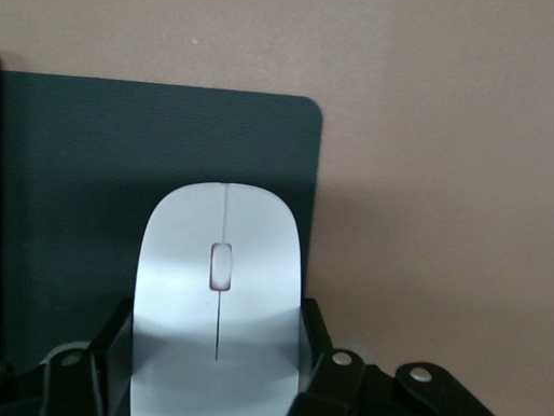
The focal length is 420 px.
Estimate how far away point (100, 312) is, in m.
0.202
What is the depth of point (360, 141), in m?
0.200
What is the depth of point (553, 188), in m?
0.204
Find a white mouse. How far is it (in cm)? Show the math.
Location: (217, 308)
Edges: (135, 298), (300, 303)
Apparent size = √((300 - 135)² + (303 - 298)²) = 165 px
Physical size ≈ 5.8 cm
Distance = focal length × physical size / apparent size = 420 × 5.8 / 165 = 14.8 cm
